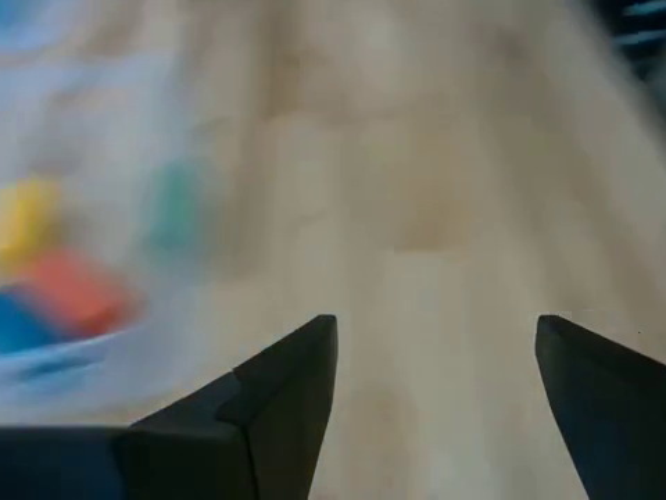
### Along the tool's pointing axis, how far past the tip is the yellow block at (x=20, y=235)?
Ignoring sideways offset, the yellow block at (x=20, y=235) is ahead of the fingertips along the tool axis by 15.0 centimetres.

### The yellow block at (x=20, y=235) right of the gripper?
no

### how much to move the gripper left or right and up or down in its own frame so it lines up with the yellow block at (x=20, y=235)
To line the gripper up with the yellow block at (x=20, y=235) in its own frame, it should move 23.1 centimetres left and 2.2 centimetres down.

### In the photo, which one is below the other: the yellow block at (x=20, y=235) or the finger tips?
The finger tips appear below the yellow block at (x=20, y=235) in the photo.

